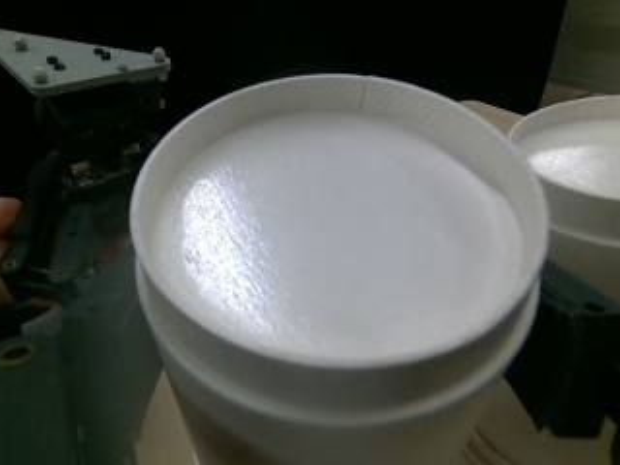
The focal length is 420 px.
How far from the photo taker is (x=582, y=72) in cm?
157.2

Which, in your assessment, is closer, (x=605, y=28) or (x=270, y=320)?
(x=270, y=320)

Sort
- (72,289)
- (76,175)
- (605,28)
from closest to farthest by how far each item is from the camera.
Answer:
(72,289), (76,175), (605,28)

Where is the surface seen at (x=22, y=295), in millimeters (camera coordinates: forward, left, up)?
(172, 123, -27)

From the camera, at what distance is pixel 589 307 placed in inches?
2.80

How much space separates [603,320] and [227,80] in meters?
0.78

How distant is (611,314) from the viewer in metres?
0.07

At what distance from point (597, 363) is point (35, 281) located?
0.19 meters

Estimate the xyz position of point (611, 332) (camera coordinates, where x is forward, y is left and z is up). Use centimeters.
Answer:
(6.9, -4.8, -1.6)

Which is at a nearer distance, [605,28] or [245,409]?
[245,409]

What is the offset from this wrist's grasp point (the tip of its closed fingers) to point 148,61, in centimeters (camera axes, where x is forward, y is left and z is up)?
(7.8, 7.7, 8.6)

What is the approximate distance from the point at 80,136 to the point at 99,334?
0.16m

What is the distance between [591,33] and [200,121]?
1.84 metres

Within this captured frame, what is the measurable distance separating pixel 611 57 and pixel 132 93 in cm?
177.5

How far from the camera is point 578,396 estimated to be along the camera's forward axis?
0.240 feet

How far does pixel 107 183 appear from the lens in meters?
0.20

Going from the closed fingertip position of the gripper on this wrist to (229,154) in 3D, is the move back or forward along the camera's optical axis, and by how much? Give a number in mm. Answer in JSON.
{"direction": "back", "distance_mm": 32}

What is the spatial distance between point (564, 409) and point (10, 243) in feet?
0.67

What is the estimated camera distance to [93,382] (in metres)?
0.06

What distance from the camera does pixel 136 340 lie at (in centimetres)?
7.0

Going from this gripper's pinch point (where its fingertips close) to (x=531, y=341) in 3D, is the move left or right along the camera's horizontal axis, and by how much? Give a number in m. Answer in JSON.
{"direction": "right", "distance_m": 0.039}

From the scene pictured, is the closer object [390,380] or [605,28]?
[390,380]

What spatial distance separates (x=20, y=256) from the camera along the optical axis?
0.17m

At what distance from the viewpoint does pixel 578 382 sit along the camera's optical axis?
7.2 centimetres

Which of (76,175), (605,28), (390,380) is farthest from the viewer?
(605,28)

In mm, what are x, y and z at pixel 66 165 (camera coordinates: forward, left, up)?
(203, 121, 33)

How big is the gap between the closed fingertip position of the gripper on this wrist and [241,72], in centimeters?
73.0
